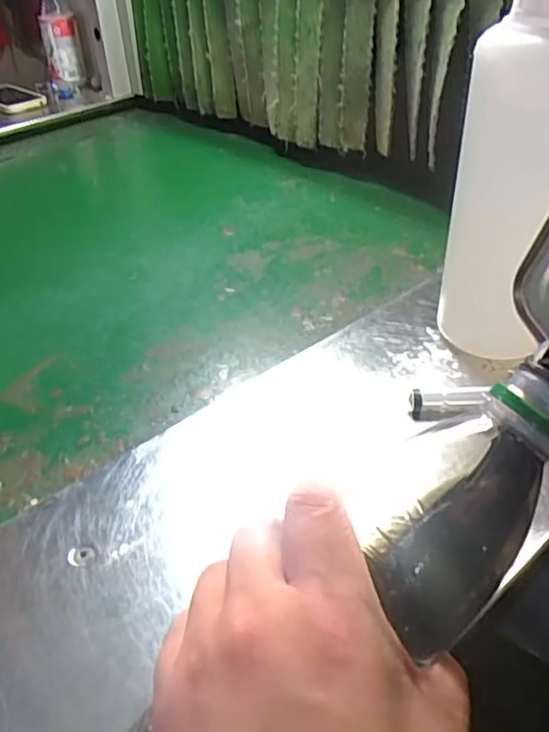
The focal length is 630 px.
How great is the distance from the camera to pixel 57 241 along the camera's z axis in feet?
2.579

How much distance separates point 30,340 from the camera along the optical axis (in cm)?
61.1

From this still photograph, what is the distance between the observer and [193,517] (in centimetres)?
39.6

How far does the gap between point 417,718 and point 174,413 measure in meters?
0.360

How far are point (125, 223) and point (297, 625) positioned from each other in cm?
74.6

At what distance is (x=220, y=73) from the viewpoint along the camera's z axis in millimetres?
1031

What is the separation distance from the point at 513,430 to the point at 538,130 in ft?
0.866

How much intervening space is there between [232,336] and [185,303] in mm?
80

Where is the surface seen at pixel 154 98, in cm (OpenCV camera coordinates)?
(-23.0, -51.0, 120.1)

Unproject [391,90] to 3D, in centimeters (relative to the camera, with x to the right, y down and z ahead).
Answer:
(14.4, -34.1, 79.1)

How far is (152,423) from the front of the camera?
1.673ft

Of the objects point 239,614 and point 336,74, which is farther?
point 336,74

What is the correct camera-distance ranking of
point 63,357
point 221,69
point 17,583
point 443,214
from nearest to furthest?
1. point 17,583
2. point 63,357
3. point 443,214
4. point 221,69

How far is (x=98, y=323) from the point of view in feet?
2.070

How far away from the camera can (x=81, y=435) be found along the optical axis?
0.501 meters

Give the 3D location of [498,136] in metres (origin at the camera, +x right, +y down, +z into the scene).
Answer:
(0.142, -0.146, 0.409)

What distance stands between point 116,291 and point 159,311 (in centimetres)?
7.0

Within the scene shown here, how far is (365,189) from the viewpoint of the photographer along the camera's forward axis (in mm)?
867

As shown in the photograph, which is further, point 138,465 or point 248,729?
point 138,465

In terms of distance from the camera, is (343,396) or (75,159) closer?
(343,396)

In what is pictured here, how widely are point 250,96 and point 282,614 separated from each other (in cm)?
97.7

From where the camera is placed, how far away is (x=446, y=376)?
19.52 inches

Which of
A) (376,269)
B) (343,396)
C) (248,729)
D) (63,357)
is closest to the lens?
(248,729)
